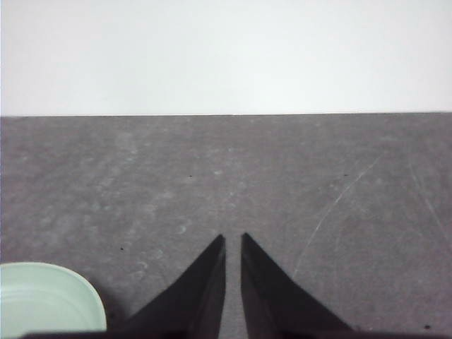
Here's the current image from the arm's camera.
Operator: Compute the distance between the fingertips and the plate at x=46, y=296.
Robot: ~23.1 cm
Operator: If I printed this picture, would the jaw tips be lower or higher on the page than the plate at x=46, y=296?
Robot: higher
